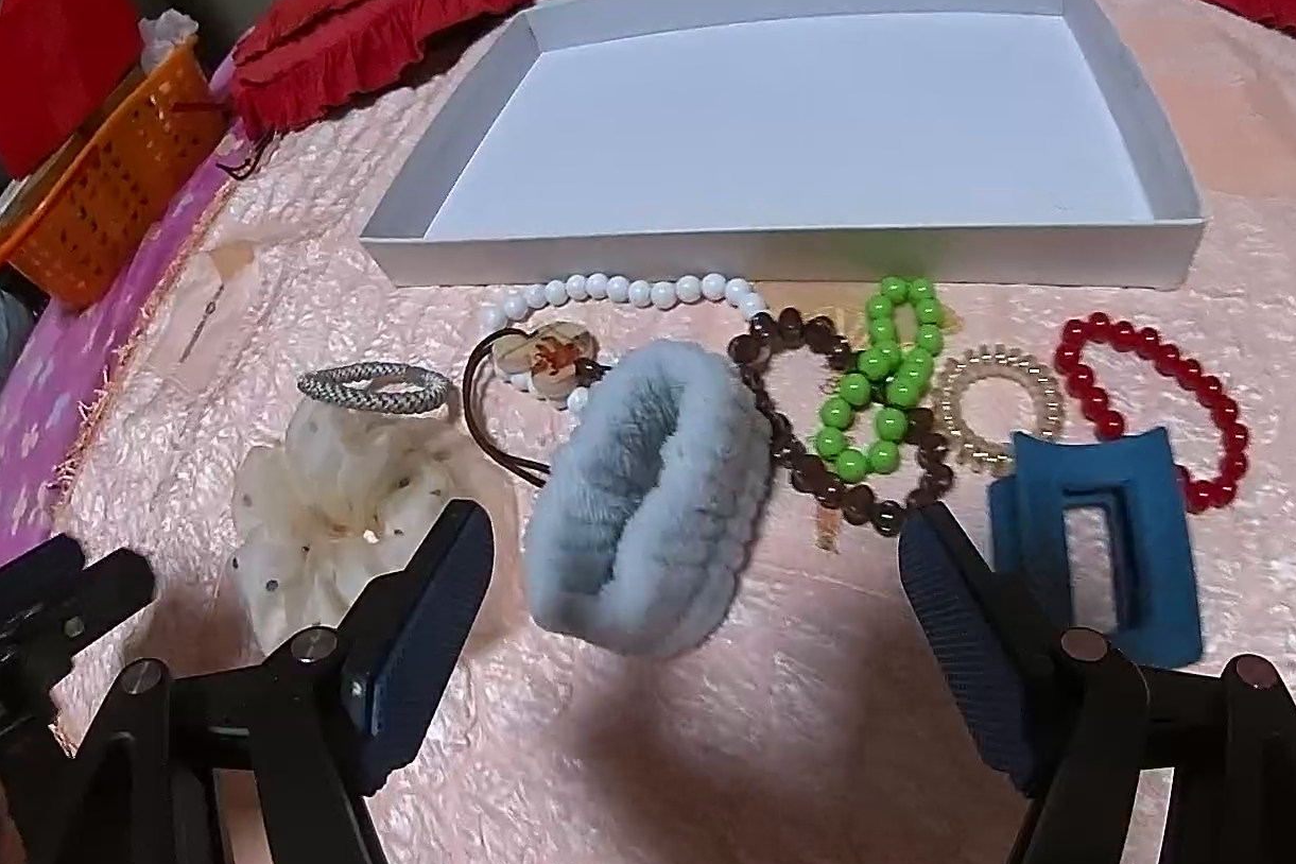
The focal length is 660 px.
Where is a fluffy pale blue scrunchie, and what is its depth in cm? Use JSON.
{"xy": [639, 533], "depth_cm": 14.3}
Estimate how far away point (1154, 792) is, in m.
0.102
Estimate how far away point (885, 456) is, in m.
0.175
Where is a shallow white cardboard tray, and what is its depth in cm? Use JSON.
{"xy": [952, 121], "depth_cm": 25.6}
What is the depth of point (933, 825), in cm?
11.8
